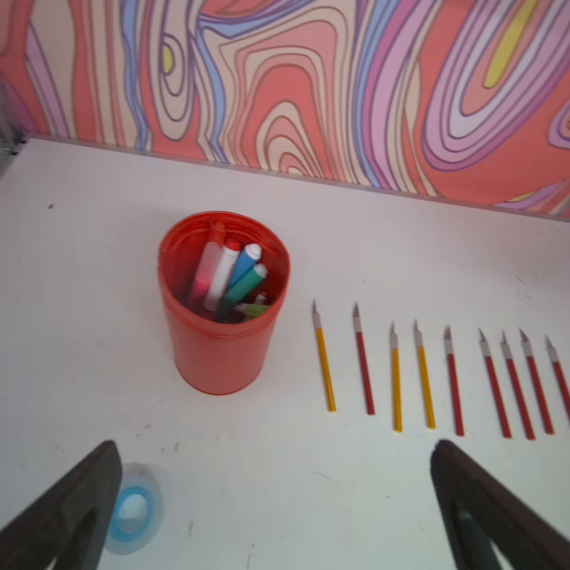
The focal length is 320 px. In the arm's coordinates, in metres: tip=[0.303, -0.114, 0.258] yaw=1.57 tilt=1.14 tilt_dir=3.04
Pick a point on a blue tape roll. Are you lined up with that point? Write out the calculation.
Blue tape roll: at (132, 510)
Going straight down, the gripper lands at: (218, 515)
Gap right in the picture ≈ -0.074 m
Gap up in the picture ≈ 0.003 m
Picture right, in the arm's axes = (cos(yaw), sin(yaw)) = (cos(1.57), sin(1.57)) = (0.001, 1.000)
Picture up, in the arm's axes = (-sin(yaw), cos(yaw)) = (-1.000, 0.001)
Move = gap right × picture right + gap up × picture up = -0.074 × (0.001, 1.000) + 0.003 × (-1.000, 0.001) = (-0.003, -0.074) m
Goal = tip + move = (0.303, -0.114) + (-0.003, -0.074) = (0.300, -0.188) m
Distance to move = √((-0.003)² + (-0.074)²) = 0.074 m
Lined up (within 0.02 m)? 0.074 ≥ 0.02, so no
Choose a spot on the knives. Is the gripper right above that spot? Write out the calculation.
Knives: at (454, 389)
Going straight down, the gripper lands at: (218, 515)
Gap right in the picture ≈ 0.270 m
Gap up in the picture ≈ 0.119 m
Picture right, in the arm's axes = (cos(yaw), sin(yaw)) = (cos(1.57), sin(1.57)) = (0.001, 1.000)
Picture up, in the arm's axes = (-sin(yaw), cos(yaw)) = (-1.000, 0.001)
Move = gap right × picture right + gap up × picture up = 0.270 × (0.001, 1.000) + 0.119 × (-1.000, 0.001) = (-0.119, 0.270) m
Goal = tip + move = (0.303, -0.114) + (-0.119, 0.270) = (0.184, 0.156) m
Distance to move = √((-0.119)² + 0.270²) = 0.295 m
Lined up (within 0.02 m)? 0.295 ≥ 0.02, so no
